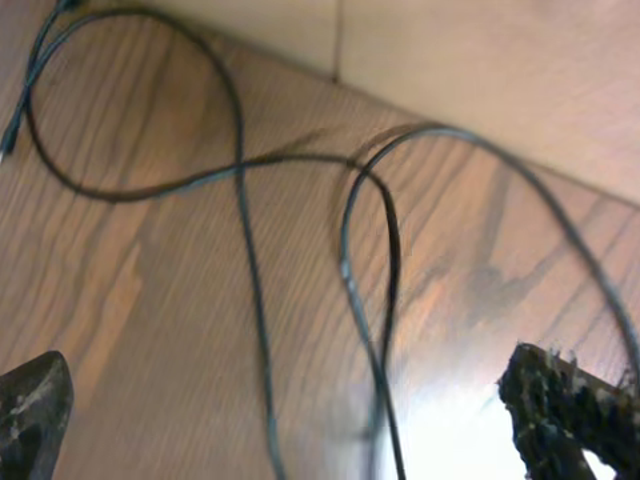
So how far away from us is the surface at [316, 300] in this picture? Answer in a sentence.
The distance from the camera to the surface at [316, 300] comes out to 11.3 inches.

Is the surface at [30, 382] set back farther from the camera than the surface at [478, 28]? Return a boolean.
false

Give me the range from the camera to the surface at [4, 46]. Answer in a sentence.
The camera depth at the surface at [4, 46] is 12.0 inches.

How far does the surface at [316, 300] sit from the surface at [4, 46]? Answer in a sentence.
Between the surface at [4, 46] and the surface at [316, 300], the distance is 11.9 inches.

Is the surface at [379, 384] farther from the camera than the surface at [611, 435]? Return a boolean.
true

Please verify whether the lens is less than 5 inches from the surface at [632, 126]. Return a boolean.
false

